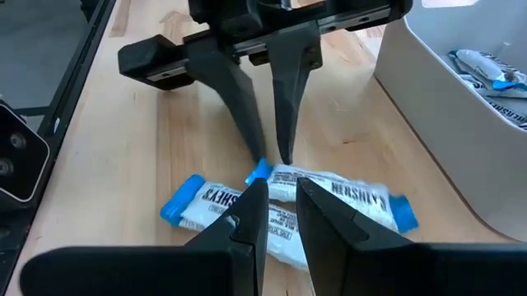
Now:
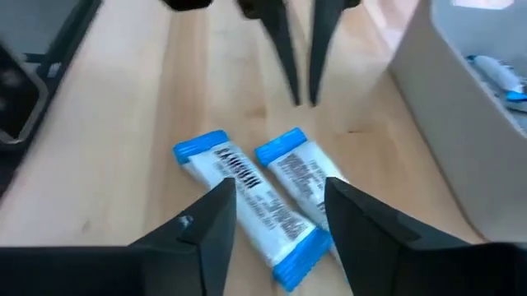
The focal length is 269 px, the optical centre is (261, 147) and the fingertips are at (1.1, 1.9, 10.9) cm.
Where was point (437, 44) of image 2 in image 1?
[414, 48]
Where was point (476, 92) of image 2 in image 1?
[457, 88]
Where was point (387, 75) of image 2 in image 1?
[374, 81]
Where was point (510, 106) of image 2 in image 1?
[497, 94]
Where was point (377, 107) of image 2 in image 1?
[369, 113]
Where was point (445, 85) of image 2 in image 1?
[428, 84]
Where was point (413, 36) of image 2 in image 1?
[391, 44]
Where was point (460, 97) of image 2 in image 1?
[444, 94]
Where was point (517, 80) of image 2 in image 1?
[499, 69]
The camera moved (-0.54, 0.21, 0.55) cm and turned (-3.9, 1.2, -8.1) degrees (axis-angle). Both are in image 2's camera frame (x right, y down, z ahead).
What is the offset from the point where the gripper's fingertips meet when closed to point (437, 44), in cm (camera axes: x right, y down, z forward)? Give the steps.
Same point in image 1: (414, 48)
Lens distortion: small
With the camera's turn undone = (414, 48) rotated by (3.9, -1.2, 8.1) degrees = (424, 51)
Disparity in x = 424 - 437 = -13 px
Pixels from centre = 424 - 261 = 163 px
Depth = (focal length * move right - pixels from centre * move ahead) / disparity = (269 * (-0.54) - 163 * 0.55) / (-13) = (-145.26 - 89.65) / (-13) = -234.91 / (-13) = 18.1 cm
Right of the camera: about 12.0 cm
Down from the camera: about -7.0 cm
From the fingertips = (right, down, depth) - fingertips = (12.0, -7.0, 18.1) - (1.1, 1.9, 10.9) = (10.9, -8.9, 7.2) cm
Would closing now pinch that exact spot? no
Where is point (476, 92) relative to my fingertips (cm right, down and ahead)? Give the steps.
Same point in image 1: (457, 88)
Lens distortion: small
With the camera's turn undone = (457, 88) rotated by (3.9, -1.2, 8.1) degrees = (459, 98)
Disparity in x = 459 - 476 = -17 px
Pixels from centre = 459 - 261 = 198 px
Depth = (focal length * move right - pixels from centre * move ahead) / disparity = (269 * (-0.54) - 198 * 0.55) / (-17) = (-145.26 - 108.9) / (-17) = -254.16 / (-17) = 15.0 cm
Right of the camera: about 12.2 cm
Down from the camera: about -3.1 cm
From the fingertips = (right, down, depth) - fingertips = (12.2, -3.1, 15.0) - (1.1, 1.9, 10.9) = (11.1, -5.0, 4.1) cm
Would closing now pinch that exact spot? no
